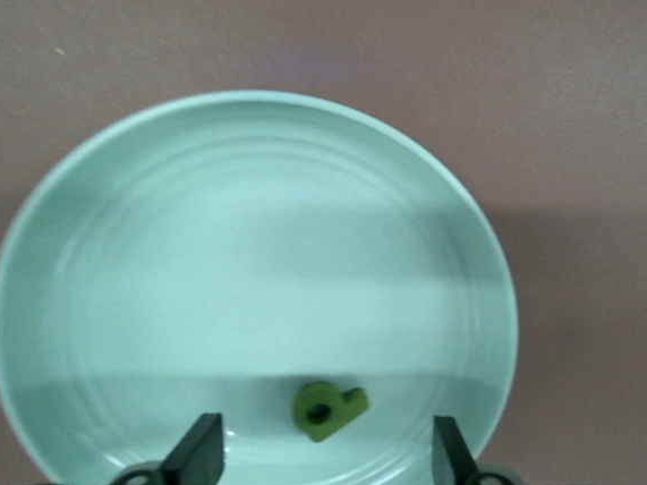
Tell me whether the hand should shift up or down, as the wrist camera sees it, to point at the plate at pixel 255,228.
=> Up.
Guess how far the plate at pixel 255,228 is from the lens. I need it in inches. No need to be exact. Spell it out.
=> Seven inches.
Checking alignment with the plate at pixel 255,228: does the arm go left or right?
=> Left.
